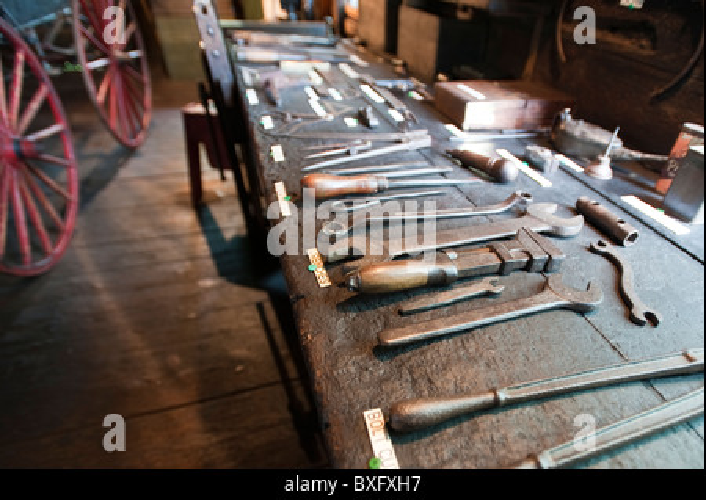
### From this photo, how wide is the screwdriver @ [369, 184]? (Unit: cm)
3 cm

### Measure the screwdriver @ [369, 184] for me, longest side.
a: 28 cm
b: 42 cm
a

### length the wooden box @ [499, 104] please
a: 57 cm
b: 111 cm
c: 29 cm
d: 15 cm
c

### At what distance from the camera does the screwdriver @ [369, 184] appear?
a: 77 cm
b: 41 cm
a

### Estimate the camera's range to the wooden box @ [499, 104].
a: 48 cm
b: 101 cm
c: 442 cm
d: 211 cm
b

